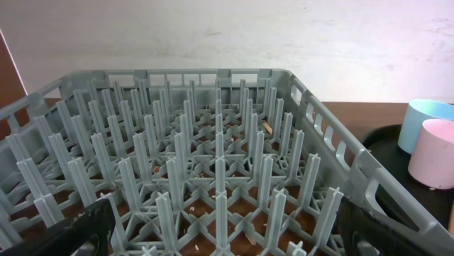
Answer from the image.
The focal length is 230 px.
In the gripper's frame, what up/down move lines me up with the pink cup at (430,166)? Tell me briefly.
Move 12.4 centimetres down.
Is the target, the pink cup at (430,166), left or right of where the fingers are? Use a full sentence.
To line up with the pink cup at (430,166), the gripper must shift right.
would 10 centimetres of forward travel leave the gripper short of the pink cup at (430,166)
Yes
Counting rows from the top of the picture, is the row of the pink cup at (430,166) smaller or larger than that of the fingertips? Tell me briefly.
The row number is smaller for the pink cup at (430,166).
